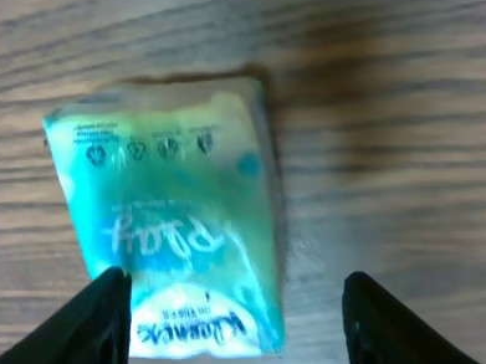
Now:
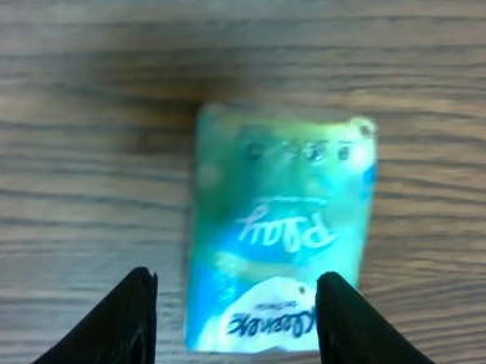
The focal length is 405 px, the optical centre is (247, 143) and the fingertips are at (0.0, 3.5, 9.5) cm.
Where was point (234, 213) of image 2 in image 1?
[98, 225]
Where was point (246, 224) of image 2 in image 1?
[114, 234]
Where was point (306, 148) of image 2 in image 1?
[155, 143]
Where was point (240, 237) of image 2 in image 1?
[113, 249]
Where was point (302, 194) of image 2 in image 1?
[165, 197]
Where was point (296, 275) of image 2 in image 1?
[197, 280]
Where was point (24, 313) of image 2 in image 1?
[1, 310]
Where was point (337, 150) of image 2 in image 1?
[195, 140]
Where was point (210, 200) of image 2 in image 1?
[75, 211]
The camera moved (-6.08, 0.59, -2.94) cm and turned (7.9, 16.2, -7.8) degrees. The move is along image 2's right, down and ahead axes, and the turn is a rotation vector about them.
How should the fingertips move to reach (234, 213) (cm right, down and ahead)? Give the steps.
In image 1: (98, 225)
Lens distortion: small
With the camera's turn undone = (98, 225) rotated by (-7.9, -16.2, 7.8) degrees = (-78, 271)
Parallax in x = -78 − 234 = -312 px
Pixels from centre = -78 − 247 = -325 px
Depth = (focal length × move right − pixels from centre × move ahead) ÷ parallax = (405 × (-6.08) − (-325) × (-2.94)) ÷ (-312) = (-2462.4 − 955.5) ÷ (-312) = -3417.9 ÷ (-312) = 11.0 cm
Right of the camera = (x − centre x) × depth ÷ focal length = (234 − 247) × 11.0 ÷ 405 = -0.4 cm
Down from the camera = (y − centre y) × depth ÷ focal length = (213 − 143) × 11.0 ÷ 405 = 1.9 cm
From the fingertips = (right, down, depth) − fingertips = (-0.4, 1.9, 11.0) − (0.0, 3.5, 9.5) = (-0.4, -1.6, 1.5) cm
Between the fingers? no
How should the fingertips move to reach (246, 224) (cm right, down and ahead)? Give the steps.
In image 1: (114, 234)
Lens distortion: small
With the camera's turn undone = (114, 234) rotated by (-7.9, -16.2, 7.8) degrees = (-58, 283)
Parallax in x = -58 − 246 = -304 px
Pixels from centre = -58 − 247 = -305 px
Depth = (focal length × move right − pixels from centre × move ahead) ÷ parallax = (405 × (-6.08) − (-305) × (-2.94)) ÷ (-304) = (-2462.4 − 896.7) ÷ (-304) = -3359.1 ÷ (-304) = 11.0 cm
Right of the camera = (x − centre x) × depth ÷ focal length = (246 − 247) × 11.0 ÷ 405 = 0.0 cm
Down from the camera = (y − centre y) × depth ÷ focal length = (224 − 143) × 11.0 ÷ 405 = 2.2 cm
From the fingertips = (right, down, depth) − fingertips = (0.0, 2.2, 11.0) − (0.0, 3.5, 9.5) = (0.0, -1.3, 1.5) cm
Between the fingers? no
